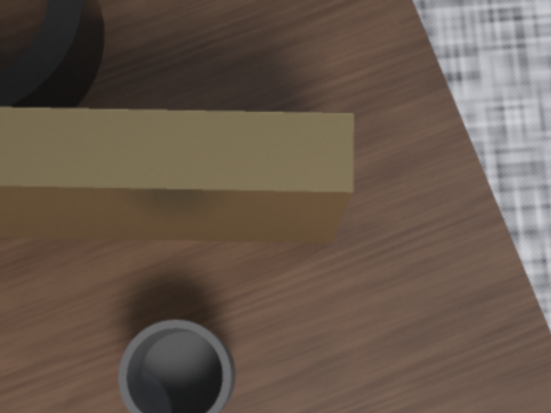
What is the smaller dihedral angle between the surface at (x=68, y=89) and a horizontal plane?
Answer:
90 deg
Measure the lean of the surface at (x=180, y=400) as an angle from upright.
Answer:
90 deg
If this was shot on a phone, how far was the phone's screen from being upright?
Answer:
80 deg
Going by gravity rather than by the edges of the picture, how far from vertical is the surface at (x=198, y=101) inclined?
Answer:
90 deg
